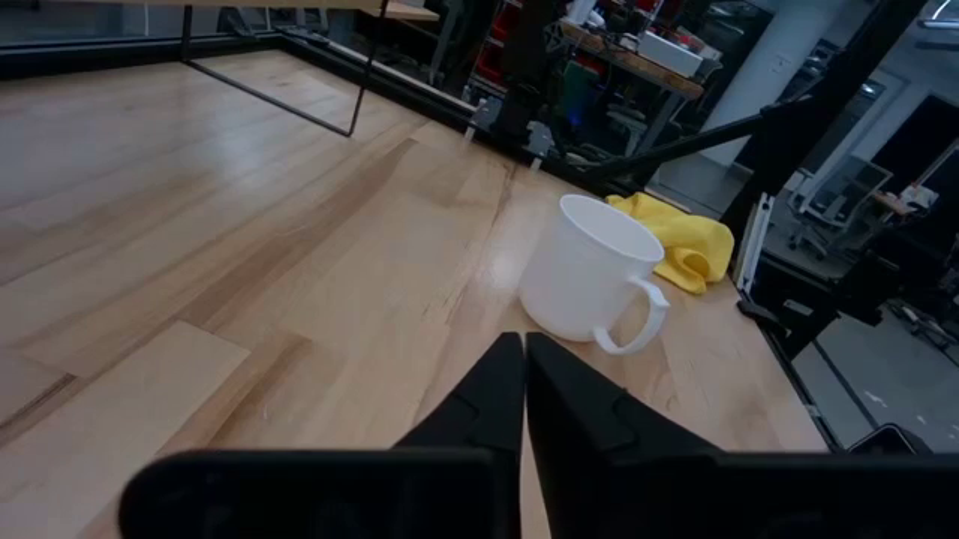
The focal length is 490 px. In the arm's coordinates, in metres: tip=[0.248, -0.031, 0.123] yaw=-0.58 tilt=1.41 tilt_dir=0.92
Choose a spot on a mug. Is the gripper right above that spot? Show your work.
Mug: pixel (591, 277)
Spot straight below the gripper: below the image
Error right in the image ≈ 0.101 m
Error up in the image ≈ 0.209 m
Image right, in the arm's axes = (cos(yaw), sin(yaw)) = (cos(-0.58), sin(-0.58)) = (0.836, -0.548)
Image up, in the arm's axes = (-sin(yaw), cos(yaw)) = (0.548, 0.836)
Move = error right * image right + error up * image up = 0.101 * (0.836, -0.548) + 0.209 * (0.548, 0.836) = (0.199, 0.119) m
Goal = tip + move = (0.248, -0.031) + (0.199, 0.119) = (0.447, 0.088) m
Distance to move = sqrt(0.199^2 + 0.119^2) = 0.232 m
Lined up (within 0.02 m)? 0.232 >= 0.02, so no
